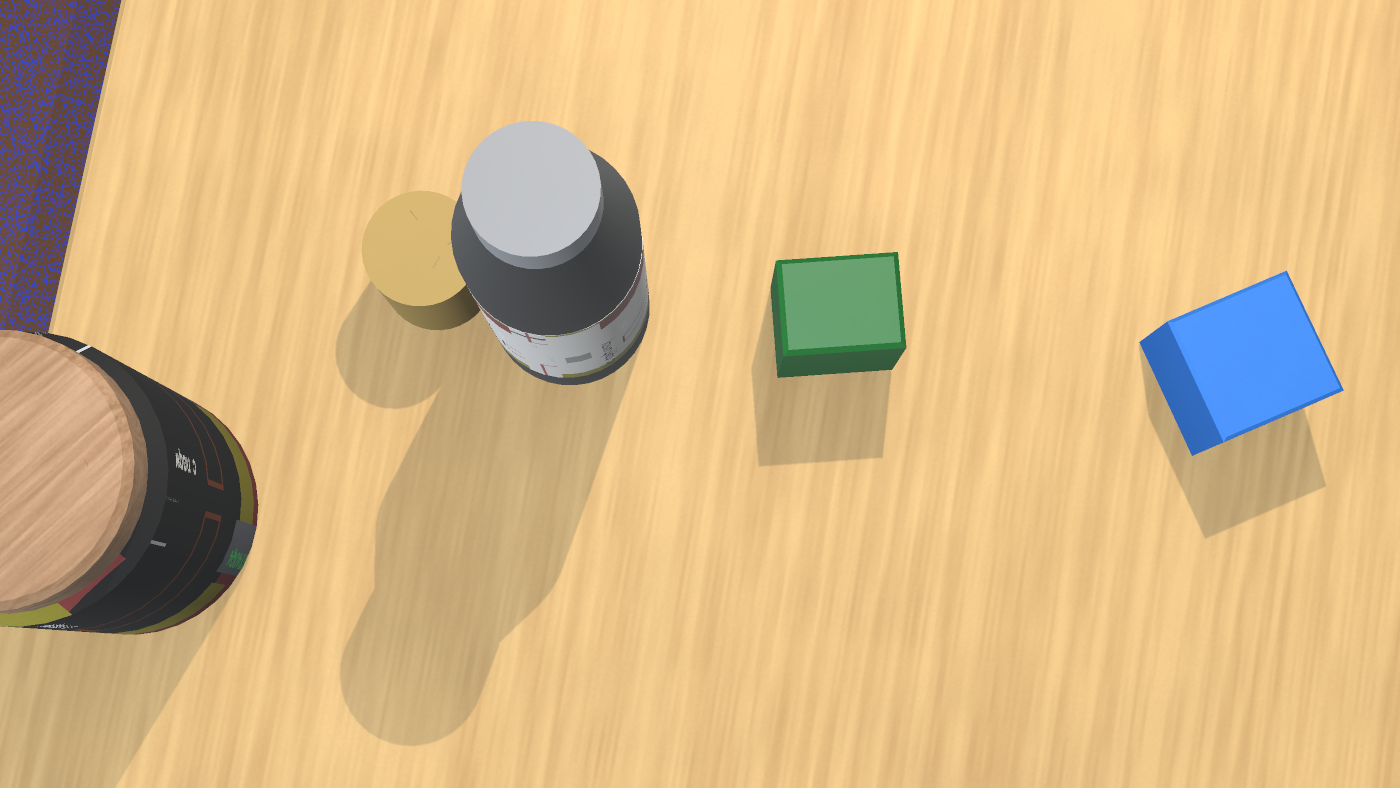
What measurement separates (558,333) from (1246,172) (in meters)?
0.219

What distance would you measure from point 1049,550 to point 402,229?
0.200 metres

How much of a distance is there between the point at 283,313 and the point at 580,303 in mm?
138

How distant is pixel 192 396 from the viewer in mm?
555

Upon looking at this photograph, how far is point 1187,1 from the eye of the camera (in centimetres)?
57.2

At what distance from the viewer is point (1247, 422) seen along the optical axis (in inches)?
20.45

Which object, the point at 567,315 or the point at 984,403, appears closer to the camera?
the point at 567,315

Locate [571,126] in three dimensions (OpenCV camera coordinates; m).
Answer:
(-0.037, -0.077, 0.567)

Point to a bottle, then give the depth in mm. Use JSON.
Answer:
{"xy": [552, 253], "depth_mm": 420}

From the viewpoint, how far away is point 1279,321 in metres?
0.523

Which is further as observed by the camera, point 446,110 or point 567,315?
point 446,110

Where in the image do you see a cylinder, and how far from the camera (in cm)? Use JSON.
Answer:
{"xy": [418, 261], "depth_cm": 52.3}

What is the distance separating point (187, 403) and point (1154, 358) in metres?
0.264

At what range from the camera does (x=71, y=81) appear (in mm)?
1281

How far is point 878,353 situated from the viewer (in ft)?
1.719

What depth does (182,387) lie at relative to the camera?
555 millimetres

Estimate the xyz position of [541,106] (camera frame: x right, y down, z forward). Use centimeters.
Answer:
(-4.6, -8.3, 56.7)

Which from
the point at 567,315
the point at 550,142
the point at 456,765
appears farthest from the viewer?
the point at 456,765

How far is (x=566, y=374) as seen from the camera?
535 mm
